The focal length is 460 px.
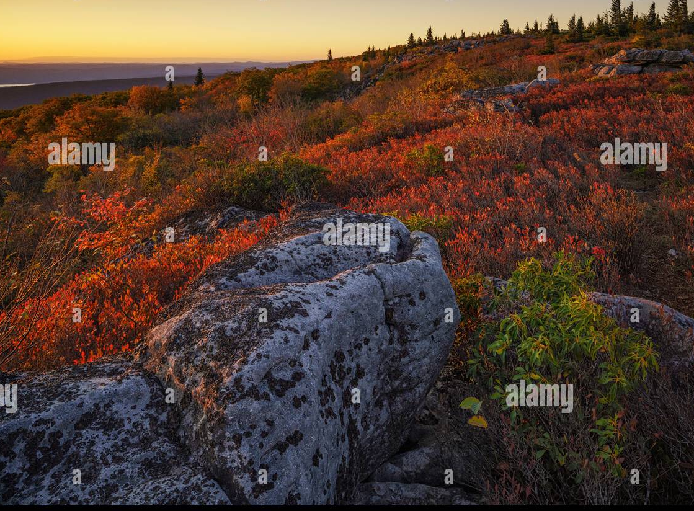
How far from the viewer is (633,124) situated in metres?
12.3

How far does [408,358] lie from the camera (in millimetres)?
3336

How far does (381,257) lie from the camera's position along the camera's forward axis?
159 inches

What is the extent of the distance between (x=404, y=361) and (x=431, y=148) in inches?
335

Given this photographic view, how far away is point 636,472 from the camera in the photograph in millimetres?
2647

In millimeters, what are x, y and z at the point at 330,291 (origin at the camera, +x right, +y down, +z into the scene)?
(-110, 238, 3038)

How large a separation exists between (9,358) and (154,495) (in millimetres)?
2226

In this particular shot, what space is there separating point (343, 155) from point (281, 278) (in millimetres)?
9817

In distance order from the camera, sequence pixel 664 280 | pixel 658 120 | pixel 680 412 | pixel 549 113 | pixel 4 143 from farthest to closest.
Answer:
pixel 4 143
pixel 549 113
pixel 658 120
pixel 664 280
pixel 680 412

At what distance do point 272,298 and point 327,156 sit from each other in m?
11.1

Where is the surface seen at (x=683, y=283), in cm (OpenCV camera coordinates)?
(432, 35, 575)

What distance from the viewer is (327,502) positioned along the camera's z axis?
250cm

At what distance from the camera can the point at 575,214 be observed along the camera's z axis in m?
7.08

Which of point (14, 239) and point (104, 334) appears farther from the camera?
point (14, 239)

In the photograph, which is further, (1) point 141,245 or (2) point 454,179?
(2) point 454,179

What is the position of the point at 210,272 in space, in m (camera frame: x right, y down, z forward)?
(-1.12, 0.14, 3.76)

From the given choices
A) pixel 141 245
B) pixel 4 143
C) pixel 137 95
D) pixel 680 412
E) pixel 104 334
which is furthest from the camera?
pixel 137 95

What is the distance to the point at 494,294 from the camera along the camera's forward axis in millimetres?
4219

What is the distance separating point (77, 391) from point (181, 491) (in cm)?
91

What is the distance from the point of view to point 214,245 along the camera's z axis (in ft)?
19.7

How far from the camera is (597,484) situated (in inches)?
102

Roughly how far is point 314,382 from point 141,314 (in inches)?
97.9

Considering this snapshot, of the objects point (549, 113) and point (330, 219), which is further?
point (549, 113)
